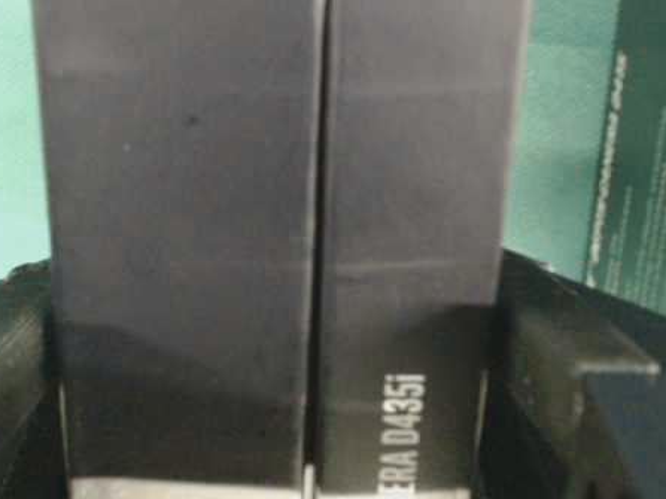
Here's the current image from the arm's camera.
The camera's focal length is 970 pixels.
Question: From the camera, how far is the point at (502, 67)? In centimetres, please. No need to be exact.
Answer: 11

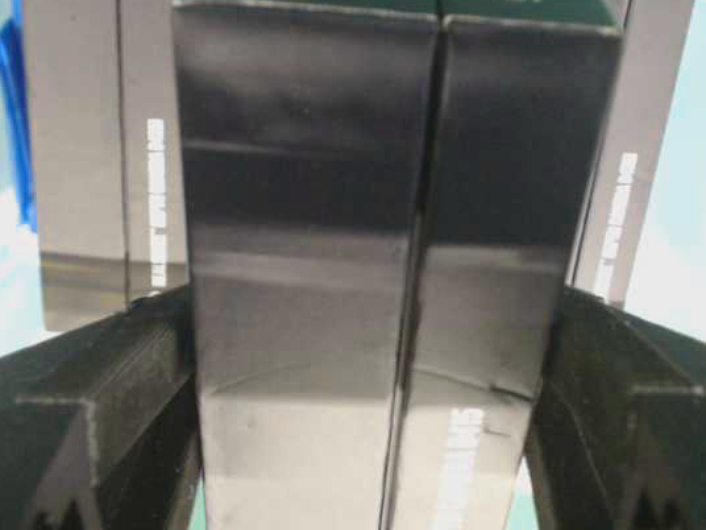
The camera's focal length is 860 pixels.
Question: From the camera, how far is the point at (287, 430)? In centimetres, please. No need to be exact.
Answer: 13

